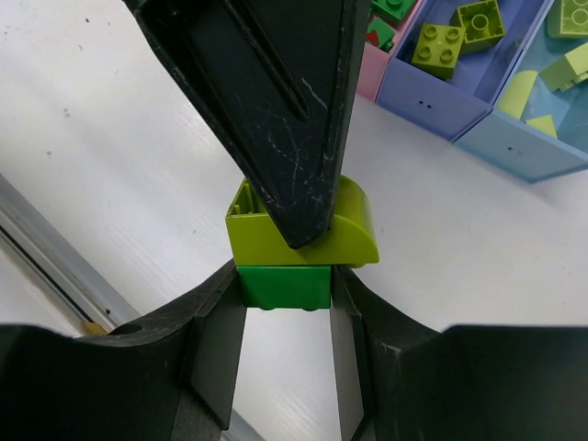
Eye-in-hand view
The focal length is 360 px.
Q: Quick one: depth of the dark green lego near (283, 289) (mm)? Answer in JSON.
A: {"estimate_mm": 127}
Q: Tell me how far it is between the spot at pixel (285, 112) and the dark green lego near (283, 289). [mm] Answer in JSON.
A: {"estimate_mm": 64}
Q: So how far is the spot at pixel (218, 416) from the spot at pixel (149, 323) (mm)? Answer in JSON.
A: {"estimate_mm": 35}
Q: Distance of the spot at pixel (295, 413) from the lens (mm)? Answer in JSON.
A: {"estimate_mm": 296}
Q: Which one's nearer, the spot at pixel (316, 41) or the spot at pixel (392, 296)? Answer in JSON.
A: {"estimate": "spot at pixel (316, 41)"}
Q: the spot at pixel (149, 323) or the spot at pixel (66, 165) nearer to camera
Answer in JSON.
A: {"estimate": "spot at pixel (149, 323)"}
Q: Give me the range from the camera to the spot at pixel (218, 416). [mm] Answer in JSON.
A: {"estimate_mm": 95}
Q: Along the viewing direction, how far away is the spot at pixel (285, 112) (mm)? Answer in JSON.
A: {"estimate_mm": 88}
